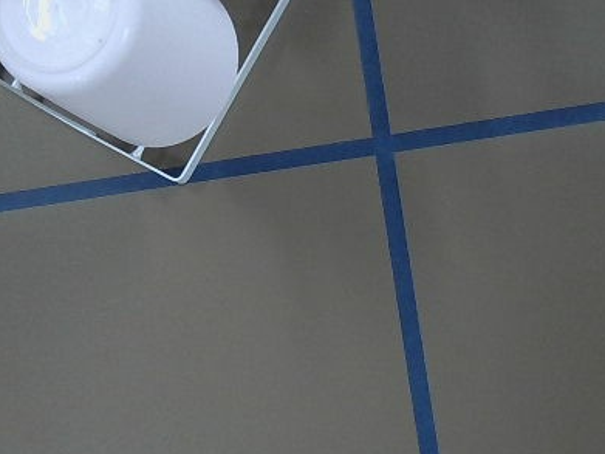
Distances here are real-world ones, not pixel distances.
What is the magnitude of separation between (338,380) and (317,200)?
97mm

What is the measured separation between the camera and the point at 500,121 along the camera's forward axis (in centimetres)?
38.8

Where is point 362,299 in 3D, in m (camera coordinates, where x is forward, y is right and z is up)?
(0.386, 0.032, -0.039)

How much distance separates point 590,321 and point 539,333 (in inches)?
1.07

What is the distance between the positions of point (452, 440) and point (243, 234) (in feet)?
0.512

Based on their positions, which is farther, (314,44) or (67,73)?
(314,44)

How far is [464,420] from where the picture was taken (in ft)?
1.246

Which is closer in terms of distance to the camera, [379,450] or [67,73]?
[67,73]

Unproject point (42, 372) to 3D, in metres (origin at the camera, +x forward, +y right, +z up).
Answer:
(0.393, -0.143, -0.080)

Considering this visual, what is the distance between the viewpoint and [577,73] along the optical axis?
15.26 inches

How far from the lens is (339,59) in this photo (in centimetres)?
39.4

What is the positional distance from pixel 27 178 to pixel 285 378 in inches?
7.12

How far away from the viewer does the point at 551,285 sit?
1.251ft

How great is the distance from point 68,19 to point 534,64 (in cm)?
25.3

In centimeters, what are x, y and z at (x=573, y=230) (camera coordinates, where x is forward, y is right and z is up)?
(38.3, 14.3, -0.2)

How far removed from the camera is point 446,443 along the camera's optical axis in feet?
1.245

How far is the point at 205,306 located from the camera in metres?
0.390

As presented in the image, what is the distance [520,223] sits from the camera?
0.384 m

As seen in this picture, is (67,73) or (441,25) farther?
(441,25)

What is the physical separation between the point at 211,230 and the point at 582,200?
19.9 cm

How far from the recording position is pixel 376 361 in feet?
1.259
